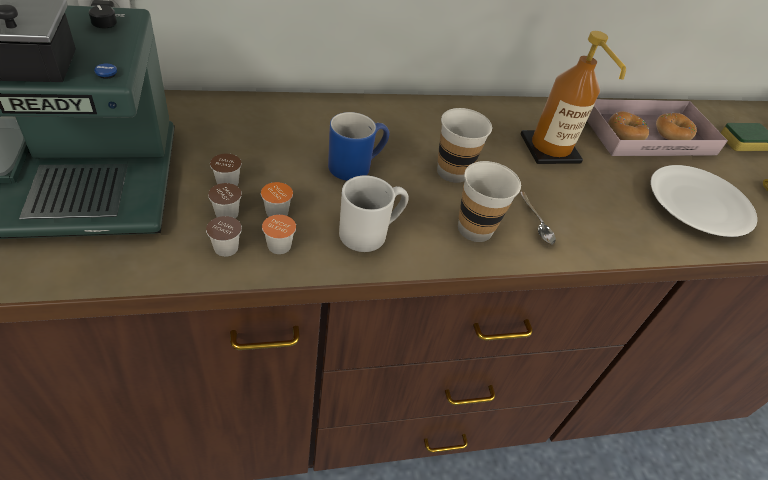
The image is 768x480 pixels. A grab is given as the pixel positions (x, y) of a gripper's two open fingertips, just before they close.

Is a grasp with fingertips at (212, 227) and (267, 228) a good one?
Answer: No

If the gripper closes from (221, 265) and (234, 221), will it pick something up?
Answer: Yes

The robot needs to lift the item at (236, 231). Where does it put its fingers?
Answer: [[201, 245], [249, 239]]

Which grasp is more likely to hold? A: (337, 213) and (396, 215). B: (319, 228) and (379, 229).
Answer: A

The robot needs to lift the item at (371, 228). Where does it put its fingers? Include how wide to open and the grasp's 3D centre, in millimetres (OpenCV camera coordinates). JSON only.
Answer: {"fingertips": [[337, 203], [395, 211]], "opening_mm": 90, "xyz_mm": [-27, -50, 847]}

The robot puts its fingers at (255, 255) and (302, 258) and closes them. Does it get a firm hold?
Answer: No

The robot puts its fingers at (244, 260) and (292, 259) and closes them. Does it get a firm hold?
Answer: No

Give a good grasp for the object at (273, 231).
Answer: [[255, 240], [302, 240]]

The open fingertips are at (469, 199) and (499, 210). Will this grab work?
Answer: No

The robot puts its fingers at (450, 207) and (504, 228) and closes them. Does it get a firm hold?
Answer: No

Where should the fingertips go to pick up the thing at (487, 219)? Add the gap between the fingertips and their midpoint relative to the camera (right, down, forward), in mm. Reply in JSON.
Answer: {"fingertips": [[455, 195], [507, 216]], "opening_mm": 86, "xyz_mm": [152, -53, 861]}

